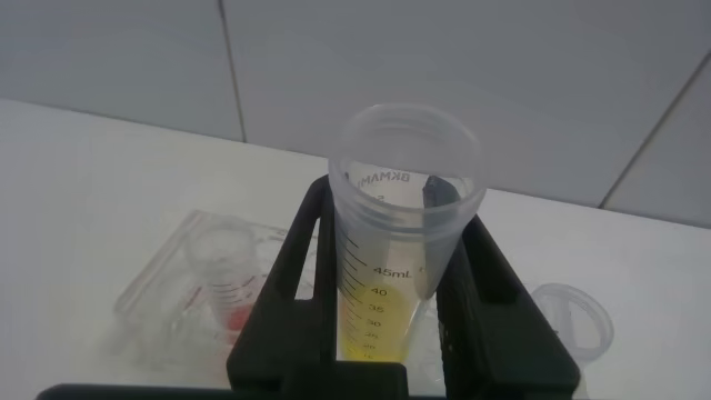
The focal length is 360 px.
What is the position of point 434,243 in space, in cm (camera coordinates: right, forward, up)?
(2.0, 8.7, -1.0)

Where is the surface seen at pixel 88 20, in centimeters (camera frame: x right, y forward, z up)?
(-28.3, 38.1, 19.6)

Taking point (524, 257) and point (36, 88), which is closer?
point (524, 257)

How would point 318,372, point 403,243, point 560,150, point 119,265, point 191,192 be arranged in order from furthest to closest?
point 191,192 > point 560,150 > point 119,265 > point 403,243 > point 318,372

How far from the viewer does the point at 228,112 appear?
1.355 feet

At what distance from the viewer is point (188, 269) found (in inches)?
11.83

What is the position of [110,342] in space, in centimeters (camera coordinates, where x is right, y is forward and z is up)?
(-17.0, 25.1, -9.7)

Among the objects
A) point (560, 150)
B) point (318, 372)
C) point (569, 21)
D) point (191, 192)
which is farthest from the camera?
point (191, 192)

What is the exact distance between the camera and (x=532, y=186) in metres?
0.377

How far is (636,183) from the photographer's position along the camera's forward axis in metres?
0.346

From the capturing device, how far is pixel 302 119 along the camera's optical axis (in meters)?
0.393

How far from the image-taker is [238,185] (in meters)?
0.382

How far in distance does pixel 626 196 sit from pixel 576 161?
0.219 feet

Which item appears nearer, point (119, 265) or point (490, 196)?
point (119, 265)

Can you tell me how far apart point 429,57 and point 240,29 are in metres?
0.182

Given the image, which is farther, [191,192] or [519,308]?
[191,192]

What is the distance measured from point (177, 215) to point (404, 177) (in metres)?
0.298

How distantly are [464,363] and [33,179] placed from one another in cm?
47.5

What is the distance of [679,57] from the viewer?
272 millimetres

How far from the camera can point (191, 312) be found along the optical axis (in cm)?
27.0

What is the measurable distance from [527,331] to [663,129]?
1.128 ft

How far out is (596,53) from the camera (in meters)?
0.284

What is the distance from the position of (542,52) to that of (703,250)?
245 millimetres
